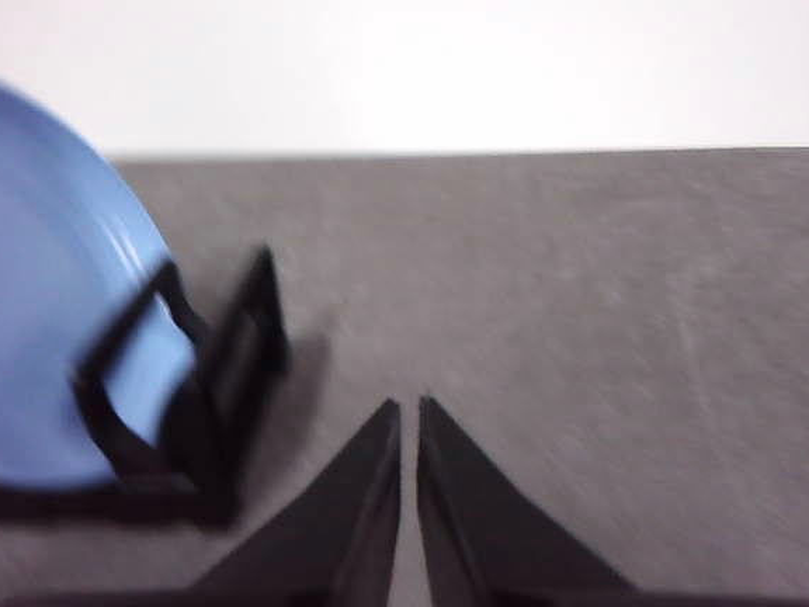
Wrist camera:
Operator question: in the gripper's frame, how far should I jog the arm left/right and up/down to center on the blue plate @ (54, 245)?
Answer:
left by 0.19 m, then down by 0.04 m
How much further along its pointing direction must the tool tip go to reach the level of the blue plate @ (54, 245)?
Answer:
0.22 m
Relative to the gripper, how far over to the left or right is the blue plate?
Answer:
left by 0.19 m
